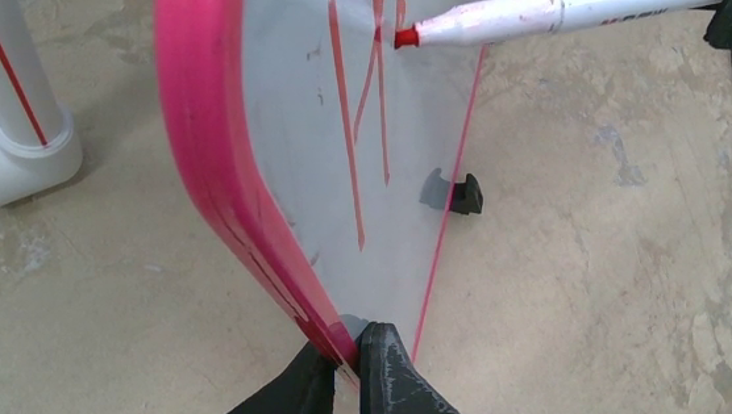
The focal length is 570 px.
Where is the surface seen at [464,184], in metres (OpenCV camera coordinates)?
(0.063, -0.014, 0.361)

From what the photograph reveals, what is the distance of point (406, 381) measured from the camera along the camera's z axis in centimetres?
9.9

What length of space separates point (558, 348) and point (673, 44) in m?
0.322

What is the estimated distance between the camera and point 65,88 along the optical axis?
32.8 cm

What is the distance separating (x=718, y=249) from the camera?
1.444 feet

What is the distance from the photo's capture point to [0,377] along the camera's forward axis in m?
0.268

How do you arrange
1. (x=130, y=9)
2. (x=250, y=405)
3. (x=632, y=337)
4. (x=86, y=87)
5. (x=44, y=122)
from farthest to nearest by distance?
1. (x=632, y=337)
2. (x=130, y=9)
3. (x=86, y=87)
4. (x=44, y=122)
5. (x=250, y=405)

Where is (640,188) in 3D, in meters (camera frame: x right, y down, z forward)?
(0.216, -0.014, 0.437)

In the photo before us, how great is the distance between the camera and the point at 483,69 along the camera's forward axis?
1.410 feet

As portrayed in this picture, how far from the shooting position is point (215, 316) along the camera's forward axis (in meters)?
0.307

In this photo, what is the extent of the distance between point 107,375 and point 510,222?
26.3 cm

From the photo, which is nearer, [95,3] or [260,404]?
[260,404]

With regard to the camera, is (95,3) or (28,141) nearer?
(28,141)

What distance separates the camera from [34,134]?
10.21 inches

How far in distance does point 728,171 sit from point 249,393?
0.435 metres

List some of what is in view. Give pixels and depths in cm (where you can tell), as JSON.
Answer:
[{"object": "marker", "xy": [557, 7], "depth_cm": 11.2}, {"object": "red strokes", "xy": [350, 155]}]

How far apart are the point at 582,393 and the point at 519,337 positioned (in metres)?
0.057

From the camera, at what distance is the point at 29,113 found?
0.804 ft
